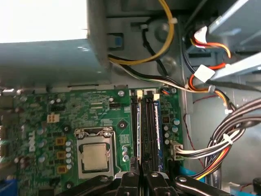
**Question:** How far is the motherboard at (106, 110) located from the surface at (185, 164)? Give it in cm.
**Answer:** I'd say 13.6 cm.

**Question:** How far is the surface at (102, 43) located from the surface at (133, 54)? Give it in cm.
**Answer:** I'd say 9.2 cm.

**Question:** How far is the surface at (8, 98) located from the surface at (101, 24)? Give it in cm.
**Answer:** I'd say 16.4 cm.

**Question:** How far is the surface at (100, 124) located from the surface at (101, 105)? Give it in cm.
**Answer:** I'd say 2.7 cm.

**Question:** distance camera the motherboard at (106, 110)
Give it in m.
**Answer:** I'd estimate 0.221 m.

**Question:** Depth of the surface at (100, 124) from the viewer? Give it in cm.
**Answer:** Close to 21.9 cm.

